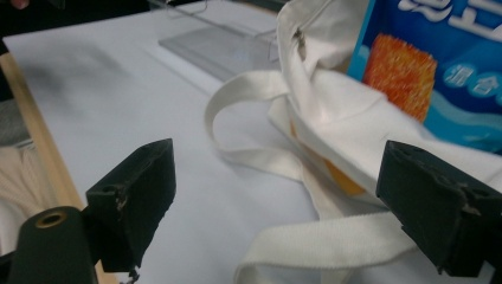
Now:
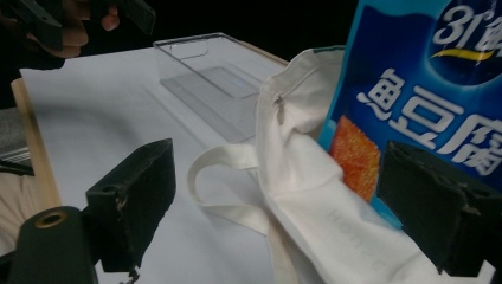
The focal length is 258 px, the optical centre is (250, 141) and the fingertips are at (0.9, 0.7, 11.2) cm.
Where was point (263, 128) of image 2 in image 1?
[286, 59]
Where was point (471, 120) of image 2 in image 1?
out of view
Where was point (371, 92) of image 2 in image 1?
out of view
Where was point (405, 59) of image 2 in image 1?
out of view
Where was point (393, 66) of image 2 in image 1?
out of view
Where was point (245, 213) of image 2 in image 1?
[273, 158]
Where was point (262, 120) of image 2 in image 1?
[283, 50]
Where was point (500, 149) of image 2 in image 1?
out of view
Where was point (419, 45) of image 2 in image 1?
out of view
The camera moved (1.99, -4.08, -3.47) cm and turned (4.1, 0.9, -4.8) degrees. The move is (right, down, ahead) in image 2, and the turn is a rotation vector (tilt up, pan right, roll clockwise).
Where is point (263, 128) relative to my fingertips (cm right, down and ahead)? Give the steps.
Match in image 1: (286, 59)
Lens distortion: small
Corrected for the turn = (286, 59) rotated by (-4.1, -0.9, 4.8) degrees = (287, 82)
Shift in y = 82 - 128 = -46 px
Pixels from centre = 82 - 141 = -59 px
Depth = (focal length * move down - pixels from centre * move ahead) / shift = (258 * (-4.08) - (-59) * (-3.47)) / (-46) = (-1052.64 - 204.73) / (-46) = -1257.37 / (-46) = 27.3 cm
Right of the camera = (x - centre x) * depth / focal length = (263 - 250) * 27.3 / 258 = 1.4 cm
Down from the camera = (y - centre y) * depth / focal length = (128 - 141) * 27.3 / 258 = -1.4 cm
From the fingertips = (right, down, depth) - fingertips = (1.4, -1.4, 27.3) - (0.9, 0.7, 11.2) = (0.5, -2.1, 16.1) cm
Is that point where the fingertips would close? no
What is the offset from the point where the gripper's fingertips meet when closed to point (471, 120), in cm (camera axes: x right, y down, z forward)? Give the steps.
Match in image 1: out of view, so can't triangulate
Estimated depth ~ 17.5 cm
Right of the camera = (x - centre x) * depth / focal length = (471 - 250) * 17.5 / 258 = 15.0 cm
Down from the camera = (y - centre y) * depth / focal length = (120 - 141) * 17.5 / 258 = -1.4 cm
From the fingertips = (right, down, depth) - fingertips = (15.0, -1.4, 17.5) - (0.9, 0.7, 11.2) = (14.1, -2.1, 6.3) cm
Is that point where the fingertips would close? no
